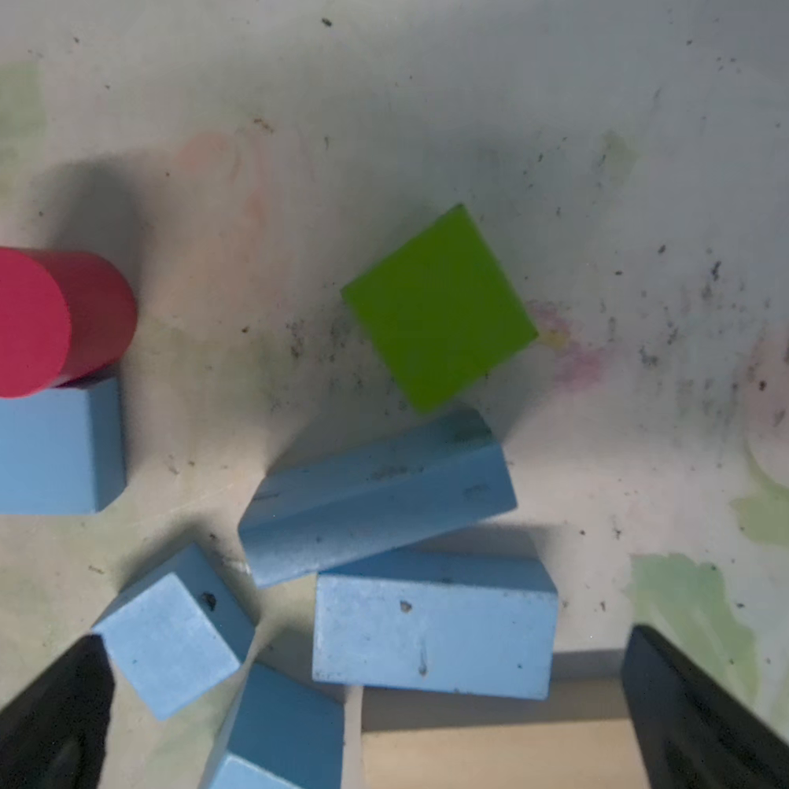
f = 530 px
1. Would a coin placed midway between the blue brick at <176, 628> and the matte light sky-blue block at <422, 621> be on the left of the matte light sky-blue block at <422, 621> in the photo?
Yes
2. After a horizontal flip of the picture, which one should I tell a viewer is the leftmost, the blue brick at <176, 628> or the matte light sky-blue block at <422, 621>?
The matte light sky-blue block
